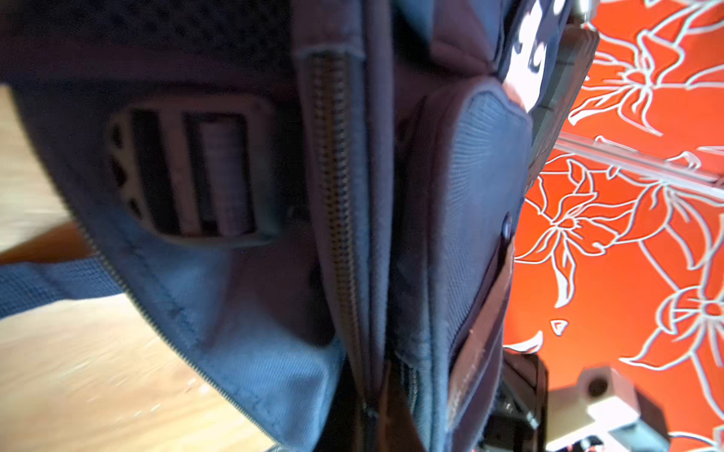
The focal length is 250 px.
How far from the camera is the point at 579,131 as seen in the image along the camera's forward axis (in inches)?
27.42

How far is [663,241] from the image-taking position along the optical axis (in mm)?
612

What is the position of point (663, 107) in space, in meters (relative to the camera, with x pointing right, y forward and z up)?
(0.578, 0.493, 0.201)

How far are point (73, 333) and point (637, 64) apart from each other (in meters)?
0.763

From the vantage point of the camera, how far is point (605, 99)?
547 mm

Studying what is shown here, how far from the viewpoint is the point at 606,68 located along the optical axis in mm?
484

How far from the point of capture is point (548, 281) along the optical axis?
71.5 centimetres

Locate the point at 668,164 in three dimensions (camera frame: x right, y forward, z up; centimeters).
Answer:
(73.1, 61.4, 12.2)

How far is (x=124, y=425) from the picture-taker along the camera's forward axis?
0.168 meters

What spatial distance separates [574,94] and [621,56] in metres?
0.156

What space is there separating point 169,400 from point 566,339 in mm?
849

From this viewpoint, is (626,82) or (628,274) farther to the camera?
(628,274)

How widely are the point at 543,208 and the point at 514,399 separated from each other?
2.198 feet

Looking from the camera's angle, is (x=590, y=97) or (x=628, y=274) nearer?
(x=590, y=97)

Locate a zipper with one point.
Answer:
[336,219]

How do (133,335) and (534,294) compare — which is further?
(534,294)

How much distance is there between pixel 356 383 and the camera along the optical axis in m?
0.074

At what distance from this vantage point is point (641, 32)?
397 millimetres
